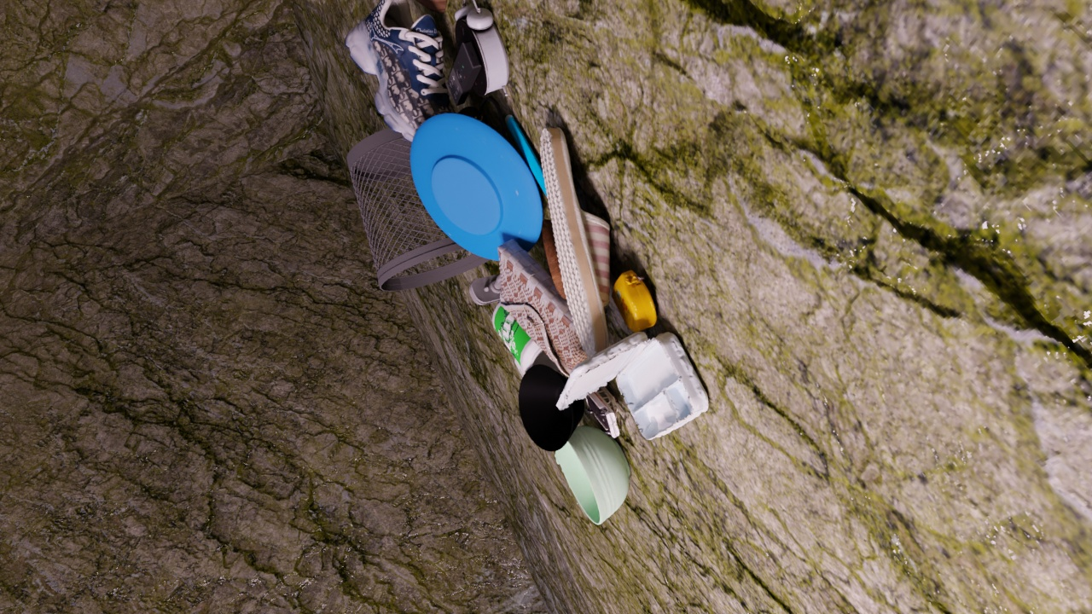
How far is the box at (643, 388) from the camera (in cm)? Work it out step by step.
Edges: (558, 408), (680, 343)
True size ≈ 15.5 cm
Size in pixels = sqrt((680 - 558)^2 + (408 - 343)^2) = 138 px
Focal length ≈ 780 px
Distance = focal length * true size / size in pixels = 780 * 15.5 / 138 = 87.6 cm
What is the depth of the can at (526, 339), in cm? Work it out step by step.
Edges: (498, 304), (560, 370)
True size ≈ 13.9 cm
Size in pixels = sqrt((560 - 498)^2 + (370 - 304)^2) = 91 px
Distance = focal length * true size / size in pixels = 780 * 13.9 / 91 = 119.1 cm
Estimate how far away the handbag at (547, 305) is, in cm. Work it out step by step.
Edges: (499, 254), (587, 356)
True size ≈ 18.4 cm
Size in pixels = sqrt((587 - 499)^2 + (356 - 254)^2) = 135 px
Distance = focal length * true size / size in pixels = 780 * 18.4 / 135 = 106.3 cm
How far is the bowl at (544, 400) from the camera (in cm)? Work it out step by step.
Edges: (547, 366), (547, 451)
True size ≈ 12.1 cm
Size in pixels = 451 - 366 = 85 px
Distance = focal length * true size / size in pixels = 780 * 12.1 / 85 = 111.0 cm
